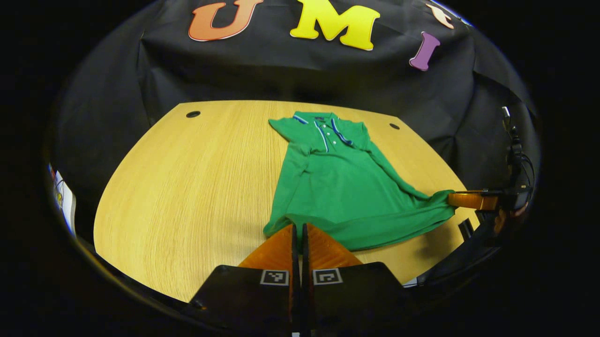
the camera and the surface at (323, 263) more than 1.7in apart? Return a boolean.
true
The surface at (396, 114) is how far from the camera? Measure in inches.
23
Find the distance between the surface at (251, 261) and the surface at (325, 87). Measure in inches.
23
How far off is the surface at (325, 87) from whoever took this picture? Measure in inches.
18
